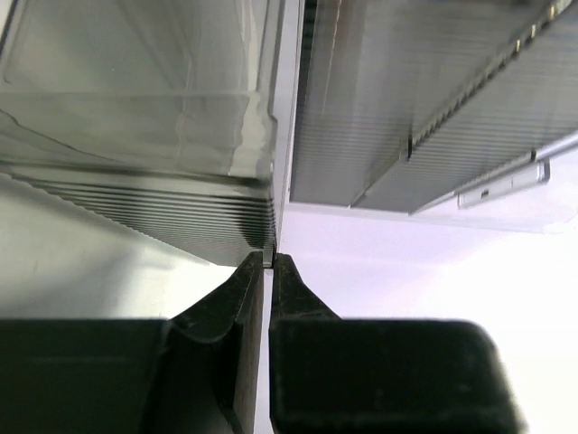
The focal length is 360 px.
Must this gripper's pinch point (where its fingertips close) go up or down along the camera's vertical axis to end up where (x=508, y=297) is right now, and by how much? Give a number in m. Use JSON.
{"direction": "down", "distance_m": 0.142}

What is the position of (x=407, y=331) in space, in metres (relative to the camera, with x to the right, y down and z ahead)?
(0.012, 0.010, 0.033)

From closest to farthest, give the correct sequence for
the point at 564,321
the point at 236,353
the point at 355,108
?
the point at 236,353 < the point at 355,108 < the point at 564,321

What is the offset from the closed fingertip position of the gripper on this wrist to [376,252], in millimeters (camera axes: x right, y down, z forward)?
(200, 50, 587)

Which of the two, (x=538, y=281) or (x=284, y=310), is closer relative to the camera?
(x=284, y=310)

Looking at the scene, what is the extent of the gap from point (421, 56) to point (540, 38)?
27 millimetres

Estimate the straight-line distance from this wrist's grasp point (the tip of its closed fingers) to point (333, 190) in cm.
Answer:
11.6

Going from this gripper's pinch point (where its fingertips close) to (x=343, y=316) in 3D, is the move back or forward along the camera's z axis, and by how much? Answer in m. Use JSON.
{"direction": "forward", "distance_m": 0.567}

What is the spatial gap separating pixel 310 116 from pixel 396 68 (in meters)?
0.045

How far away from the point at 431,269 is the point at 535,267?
8.55 inches

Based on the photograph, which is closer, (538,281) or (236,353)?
(236,353)

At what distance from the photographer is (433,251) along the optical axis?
0.737m

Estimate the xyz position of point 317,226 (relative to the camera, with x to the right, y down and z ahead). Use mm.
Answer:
(74, 13, 744)

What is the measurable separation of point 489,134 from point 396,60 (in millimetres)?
64

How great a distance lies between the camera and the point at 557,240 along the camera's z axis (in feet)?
2.418

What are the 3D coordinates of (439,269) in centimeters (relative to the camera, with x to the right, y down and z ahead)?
(32.6, 10.2, 73.2)

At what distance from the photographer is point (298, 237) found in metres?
0.740

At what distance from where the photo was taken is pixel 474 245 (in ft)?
2.422

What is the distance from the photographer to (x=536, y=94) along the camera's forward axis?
10.9 cm

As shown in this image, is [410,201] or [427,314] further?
[427,314]

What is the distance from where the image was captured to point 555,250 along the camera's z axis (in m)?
0.734

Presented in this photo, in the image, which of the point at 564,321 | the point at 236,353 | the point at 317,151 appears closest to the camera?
the point at 236,353

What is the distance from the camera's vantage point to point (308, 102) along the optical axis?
0.131 meters

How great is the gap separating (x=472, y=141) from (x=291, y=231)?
601mm

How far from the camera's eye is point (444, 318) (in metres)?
0.717

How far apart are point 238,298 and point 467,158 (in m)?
0.132

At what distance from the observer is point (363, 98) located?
12.4 centimetres
